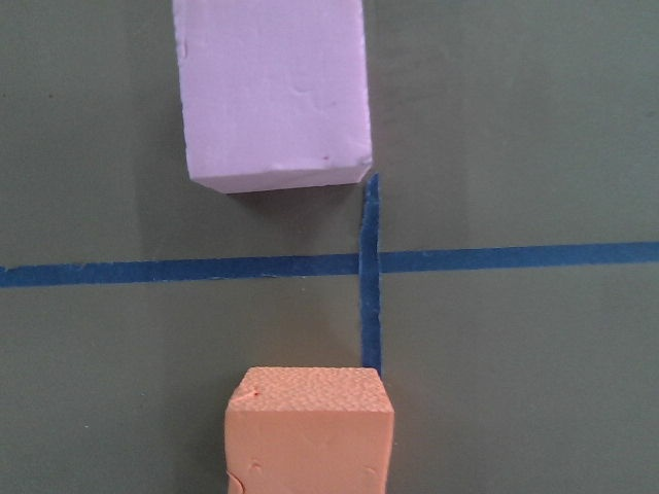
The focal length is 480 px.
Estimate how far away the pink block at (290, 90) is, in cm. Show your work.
True span ≈ 6.1 cm
Endpoints: (181, 98), (366, 86)
Span in the image = √((366 - 181)² + (98 - 86)²) = 185 px
Depth = focal length · true span / span in the image = 480 · 6.1 / 185 = 15.8 cm
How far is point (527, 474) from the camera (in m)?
0.23
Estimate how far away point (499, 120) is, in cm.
22.0
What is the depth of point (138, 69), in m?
0.21
